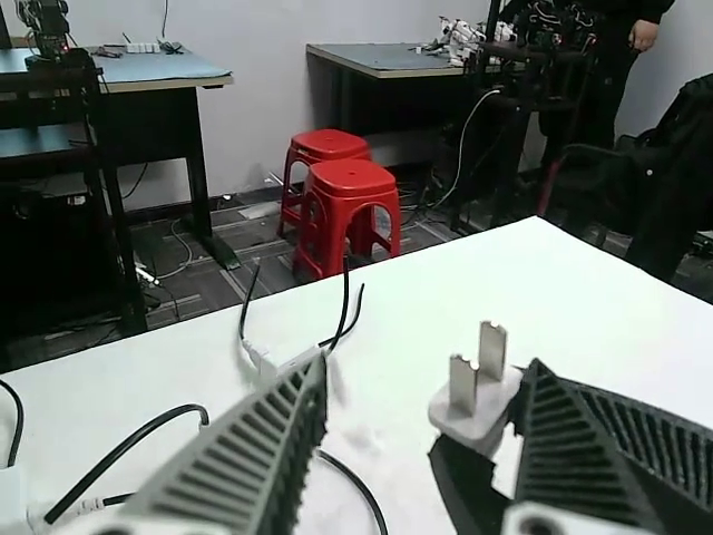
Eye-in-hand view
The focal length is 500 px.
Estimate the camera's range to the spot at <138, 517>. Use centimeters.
~7.8 centimeters
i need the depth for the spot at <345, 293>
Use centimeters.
~51.9 centimeters
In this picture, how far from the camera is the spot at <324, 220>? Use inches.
~63.5 inches
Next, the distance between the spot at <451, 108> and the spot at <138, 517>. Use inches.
~101.7 inches
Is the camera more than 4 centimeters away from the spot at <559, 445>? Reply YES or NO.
YES
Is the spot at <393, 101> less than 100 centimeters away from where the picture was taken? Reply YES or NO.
NO
